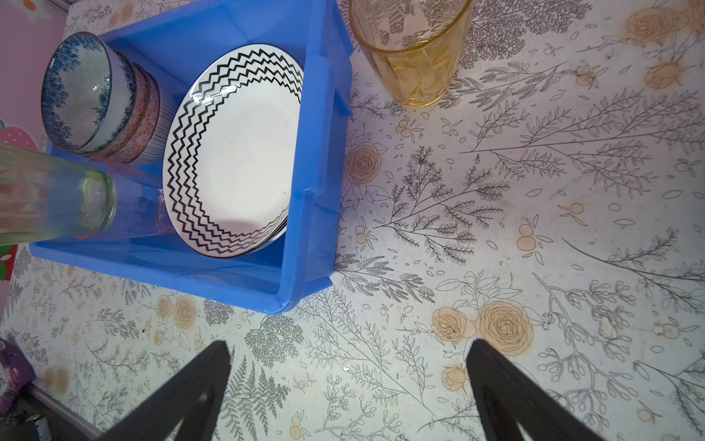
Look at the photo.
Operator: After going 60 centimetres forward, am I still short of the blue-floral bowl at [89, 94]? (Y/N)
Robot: N
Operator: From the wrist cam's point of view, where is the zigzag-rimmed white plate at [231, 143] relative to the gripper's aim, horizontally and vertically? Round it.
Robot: Left by 14 centimetres, then up by 3 centimetres
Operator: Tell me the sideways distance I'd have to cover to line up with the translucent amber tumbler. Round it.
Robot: Right by 7 centimetres
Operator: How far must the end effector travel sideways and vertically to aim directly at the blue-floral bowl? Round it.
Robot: Left by 31 centimetres, then up by 7 centimetres
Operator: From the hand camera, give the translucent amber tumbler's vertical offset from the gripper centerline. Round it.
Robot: Up by 13 centimetres
